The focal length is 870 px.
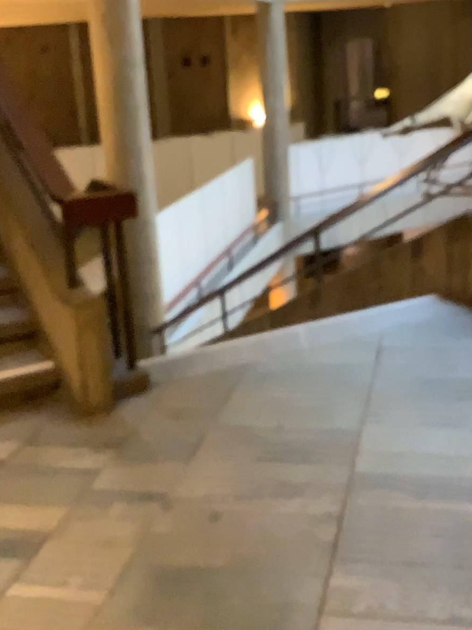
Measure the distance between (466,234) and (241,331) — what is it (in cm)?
137

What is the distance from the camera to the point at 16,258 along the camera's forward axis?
12.7 feet

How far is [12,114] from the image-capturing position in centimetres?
409

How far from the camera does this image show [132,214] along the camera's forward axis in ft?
12.2

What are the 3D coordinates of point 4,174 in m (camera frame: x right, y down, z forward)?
(-1.11, -0.67, 4.15)

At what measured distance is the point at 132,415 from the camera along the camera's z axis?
3.72m

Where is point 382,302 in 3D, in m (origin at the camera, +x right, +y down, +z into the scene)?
(0.83, -0.07, 4.97)

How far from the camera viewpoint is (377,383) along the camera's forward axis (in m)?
3.89

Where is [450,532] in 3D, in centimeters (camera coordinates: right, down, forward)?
(66, 67, 270)

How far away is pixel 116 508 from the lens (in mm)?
2976

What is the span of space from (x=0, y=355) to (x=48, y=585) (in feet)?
5.51

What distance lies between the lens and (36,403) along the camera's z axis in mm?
3888

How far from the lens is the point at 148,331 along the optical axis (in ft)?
13.4

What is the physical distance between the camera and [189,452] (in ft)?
11.0

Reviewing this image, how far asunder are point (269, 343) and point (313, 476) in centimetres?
150
